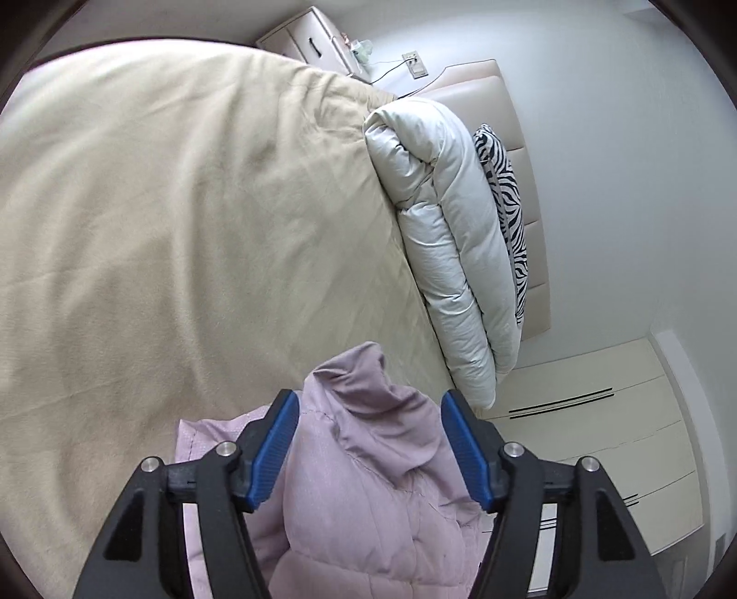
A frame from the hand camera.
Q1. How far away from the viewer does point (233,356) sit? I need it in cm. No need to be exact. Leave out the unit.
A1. 18

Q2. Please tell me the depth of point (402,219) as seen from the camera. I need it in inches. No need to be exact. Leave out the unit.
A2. 27

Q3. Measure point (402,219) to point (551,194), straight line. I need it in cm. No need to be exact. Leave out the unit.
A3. 141

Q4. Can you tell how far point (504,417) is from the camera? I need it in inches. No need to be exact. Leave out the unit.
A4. 88

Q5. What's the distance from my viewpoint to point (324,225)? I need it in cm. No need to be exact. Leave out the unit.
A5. 34

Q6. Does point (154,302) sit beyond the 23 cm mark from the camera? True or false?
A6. False.

